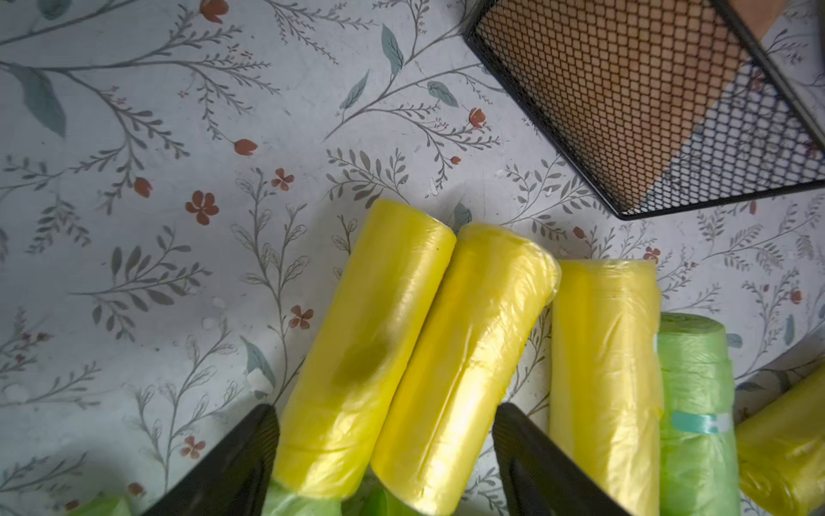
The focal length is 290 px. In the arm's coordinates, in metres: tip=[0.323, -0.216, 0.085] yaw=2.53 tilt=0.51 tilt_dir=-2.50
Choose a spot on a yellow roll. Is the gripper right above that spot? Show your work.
Yellow roll: at (336, 409)
Spot straight below the gripper: (378, 372)
Offset right in the image: about -0.019 m
Offset up in the image: about -0.013 m
Image right, in the arm's axes = (cos(yaw), sin(yaw)) = (cos(2.53), sin(2.53)) = (-0.819, 0.574)
Image up, in the arm's axes = (-sin(yaw), cos(yaw)) = (-0.574, -0.819)
Move = offset right * image right + offset up * image up = -0.019 * (-0.819, 0.574) + (-0.013) * (-0.574, -0.819) = (0.023, 0.000) m
Target = tip + move = (0.323, -0.216) + (0.023, 0.000) = (0.346, -0.216) m
Distance to move = sqrt(0.023^2 + 0.000^2) = 0.023 m
Lined up (within 0.02 m)? 0.023 >= 0.02, so no
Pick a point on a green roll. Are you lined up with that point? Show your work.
Green roll: at (700, 470)
Spot straight below the gripper: (378, 372)
Offset right in the image: about 0.178 m
Offset up in the image: about -0.059 m
Image right, in the arm's axes = (cos(yaw), sin(yaw)) = (cos(2.53), sin(2.53)) = (-0.819, 0.574)
Image up, in the arm's axes = (-sin(yaw), cos(yaw)) = (-0.574, -0.819)
Move = offset right * image right + offset up * image up = 0.178 * (-0.819, 0.574) + (-0.059) * (-0.574, -0.819) = (-0.112, 0.150) m
Target = tip + move = (0.323, -0.216) + (-0.112, 0.150) = (0.211, -0.066) m
Distance to move = sqrt((-0.112)^2 + 0.150^2) = 0.187 m
Lined up (within 0.02 m)? 0.187 >= 0.02, so no
